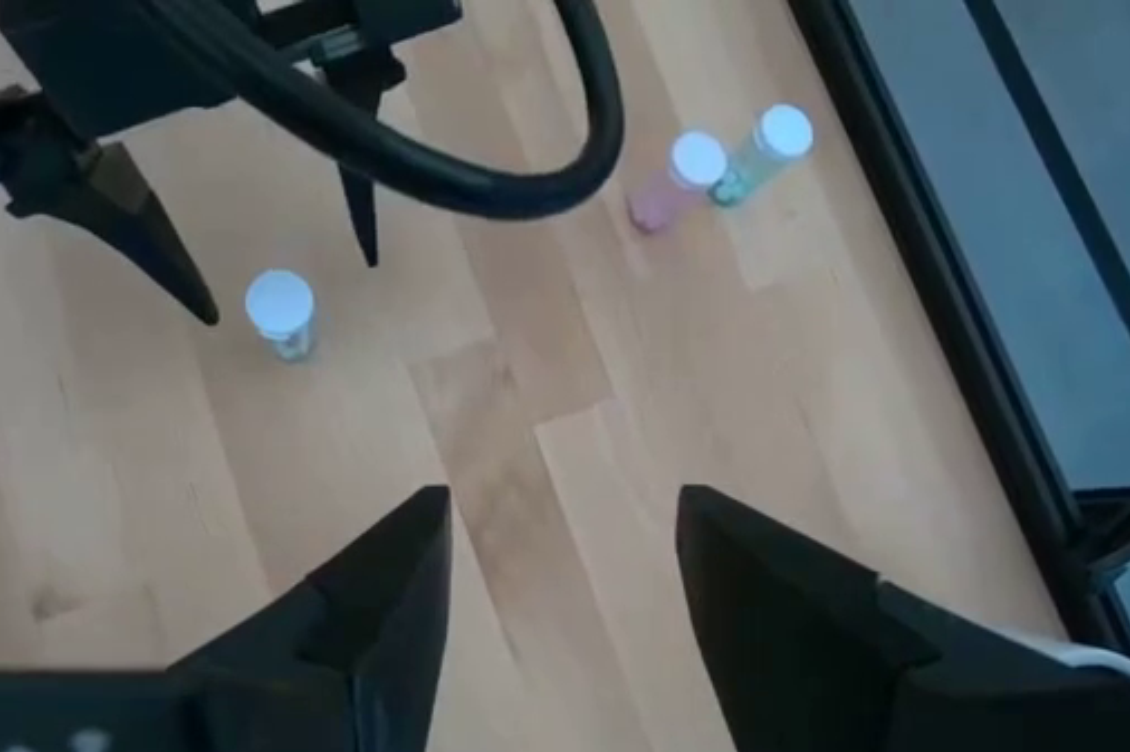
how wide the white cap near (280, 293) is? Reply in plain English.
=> Side to side, the width of the white cap near (280, 293) is about 0.027 meters.
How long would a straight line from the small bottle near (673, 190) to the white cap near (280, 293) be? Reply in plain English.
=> The real-world distance between the small bottle near (673, 190) and the white cap near (280, 293) is approximately 0.189 meters.
